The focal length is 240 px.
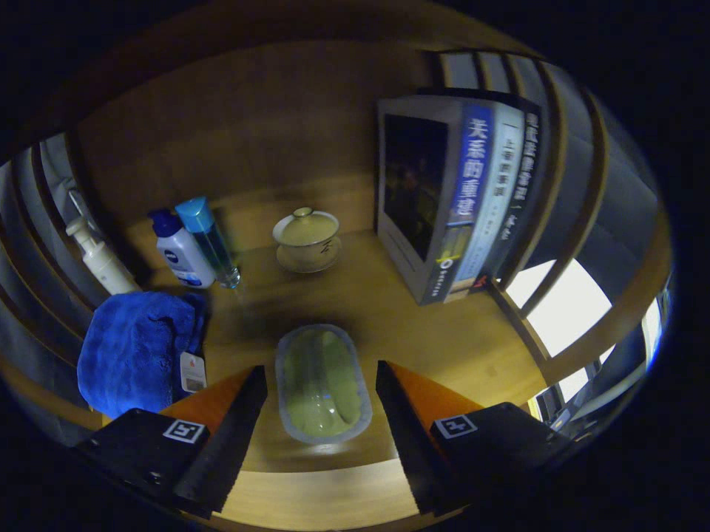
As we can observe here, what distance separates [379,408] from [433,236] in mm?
197

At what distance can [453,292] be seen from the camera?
28.3cm

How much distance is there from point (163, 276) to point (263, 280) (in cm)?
21.7

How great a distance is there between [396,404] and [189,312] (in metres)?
0.235

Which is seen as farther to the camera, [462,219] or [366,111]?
[366,111]

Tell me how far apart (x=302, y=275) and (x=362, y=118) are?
0.281 meters

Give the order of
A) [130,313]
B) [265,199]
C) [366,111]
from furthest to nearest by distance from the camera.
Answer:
1. [265,199]
2. [366,111]
3. [130,313]

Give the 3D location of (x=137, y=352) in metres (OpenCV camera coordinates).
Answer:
(-0.199, 0.093, 0.142)

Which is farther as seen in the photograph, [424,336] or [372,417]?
[424,336]

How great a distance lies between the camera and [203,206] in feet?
0.777

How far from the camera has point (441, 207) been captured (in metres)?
0.205

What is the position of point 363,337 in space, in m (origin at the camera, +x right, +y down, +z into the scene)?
(0.011, 0.090, 0.258)

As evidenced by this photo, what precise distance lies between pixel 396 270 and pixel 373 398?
0.661ft

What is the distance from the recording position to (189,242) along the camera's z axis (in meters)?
0.265

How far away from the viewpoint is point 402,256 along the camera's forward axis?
0.315 meters

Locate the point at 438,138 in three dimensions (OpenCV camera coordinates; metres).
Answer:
(0.075, -0.122, 0.168)

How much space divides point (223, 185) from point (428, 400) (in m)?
0.374

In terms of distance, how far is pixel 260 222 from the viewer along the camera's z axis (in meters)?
0.367

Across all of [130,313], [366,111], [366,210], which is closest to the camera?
[130,313]

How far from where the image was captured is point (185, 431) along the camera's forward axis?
4.9 cm

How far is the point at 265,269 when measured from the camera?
355mm

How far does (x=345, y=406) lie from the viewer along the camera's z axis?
16.4 centimetres

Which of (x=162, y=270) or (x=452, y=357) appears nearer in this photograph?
(x=452, y=357)
